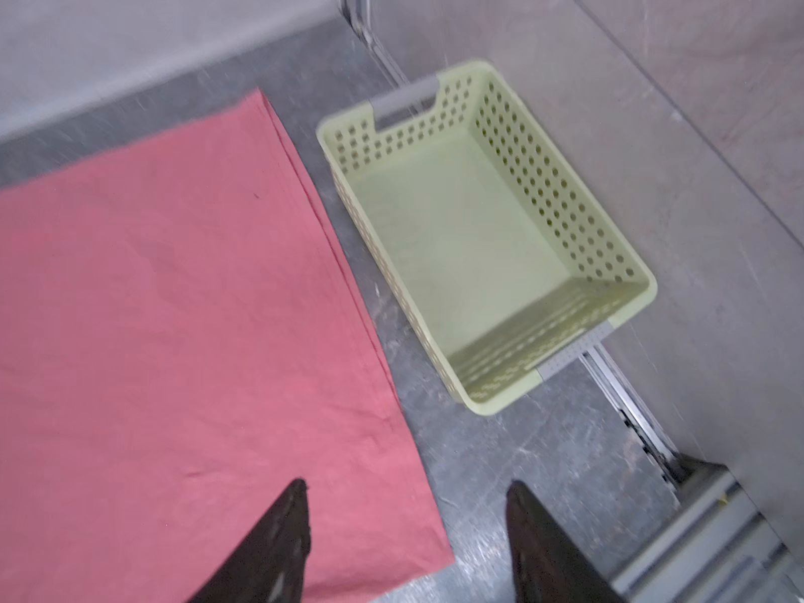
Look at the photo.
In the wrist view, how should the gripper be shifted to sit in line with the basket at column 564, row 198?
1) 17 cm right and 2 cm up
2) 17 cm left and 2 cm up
1)
